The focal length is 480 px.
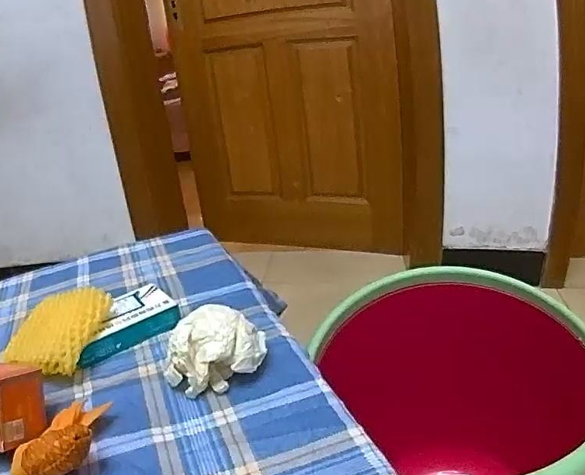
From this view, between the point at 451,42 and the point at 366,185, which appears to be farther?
the point at 366,185

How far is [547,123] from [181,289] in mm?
1238

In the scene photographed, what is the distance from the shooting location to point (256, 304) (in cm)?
37.8

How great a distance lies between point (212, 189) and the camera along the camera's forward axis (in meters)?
1.821

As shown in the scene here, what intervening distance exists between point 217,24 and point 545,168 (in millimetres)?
1144

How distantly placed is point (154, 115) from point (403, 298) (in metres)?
1.290

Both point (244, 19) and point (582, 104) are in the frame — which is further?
point (244, 19)

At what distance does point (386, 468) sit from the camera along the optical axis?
0.218 metres

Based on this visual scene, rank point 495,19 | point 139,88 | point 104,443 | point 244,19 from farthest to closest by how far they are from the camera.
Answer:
point 244,19 → point 139,88 → point 495,19 → point 104,443

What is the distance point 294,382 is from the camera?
0.936 ft

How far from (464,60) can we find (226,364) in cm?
119.9

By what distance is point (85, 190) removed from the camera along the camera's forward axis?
4.898 feet

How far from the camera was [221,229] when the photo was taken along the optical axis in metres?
1.864

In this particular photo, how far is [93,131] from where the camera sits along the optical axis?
4.599ft

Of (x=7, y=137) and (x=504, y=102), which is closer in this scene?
(x=504, y=102)

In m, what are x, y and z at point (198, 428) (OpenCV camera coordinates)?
(-0.053, 0.108, 0.253)

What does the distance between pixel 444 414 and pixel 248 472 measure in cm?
30.5

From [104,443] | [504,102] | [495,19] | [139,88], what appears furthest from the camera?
[139,88]

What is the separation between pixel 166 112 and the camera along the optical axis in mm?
1591

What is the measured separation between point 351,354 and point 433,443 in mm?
172

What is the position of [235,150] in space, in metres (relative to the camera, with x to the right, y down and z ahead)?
(-0.201, -0.320, 1.736)

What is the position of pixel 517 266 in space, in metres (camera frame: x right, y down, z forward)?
(0.718, 0.061, 1.414)

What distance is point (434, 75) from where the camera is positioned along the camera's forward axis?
1225mm
